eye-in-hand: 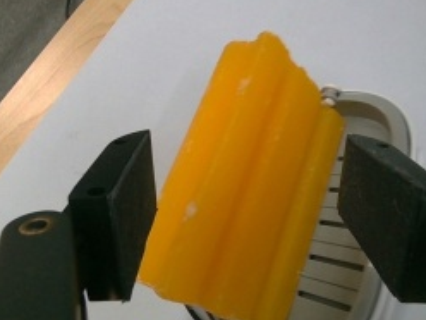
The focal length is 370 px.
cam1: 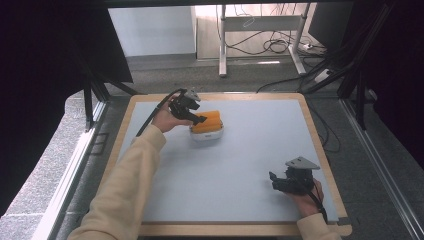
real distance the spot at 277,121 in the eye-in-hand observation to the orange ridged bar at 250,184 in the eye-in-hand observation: 3 cm.
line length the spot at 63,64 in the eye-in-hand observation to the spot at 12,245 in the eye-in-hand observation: 27 cm.
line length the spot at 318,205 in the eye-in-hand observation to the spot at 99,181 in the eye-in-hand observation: 11 cm.
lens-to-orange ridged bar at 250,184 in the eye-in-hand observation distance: 15 cm.
